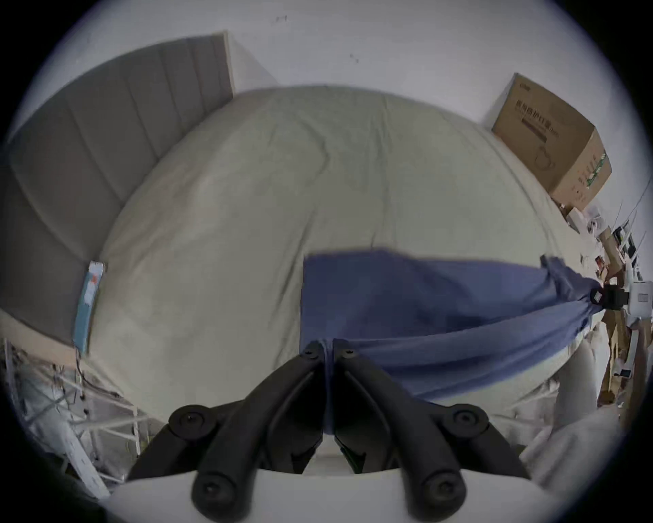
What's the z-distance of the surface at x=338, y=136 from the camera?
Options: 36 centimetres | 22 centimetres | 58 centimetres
36 centimetres

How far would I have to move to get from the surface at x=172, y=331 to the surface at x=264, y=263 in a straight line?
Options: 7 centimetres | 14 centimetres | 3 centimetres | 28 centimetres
14 centimetres

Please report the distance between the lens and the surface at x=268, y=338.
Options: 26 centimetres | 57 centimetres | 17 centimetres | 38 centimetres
17 centimetres

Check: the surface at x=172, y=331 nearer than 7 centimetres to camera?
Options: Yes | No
No

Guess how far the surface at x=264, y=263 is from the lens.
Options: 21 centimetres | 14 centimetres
21 centimetres

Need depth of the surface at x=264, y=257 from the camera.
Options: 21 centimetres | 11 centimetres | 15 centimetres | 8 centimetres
21 centimetres

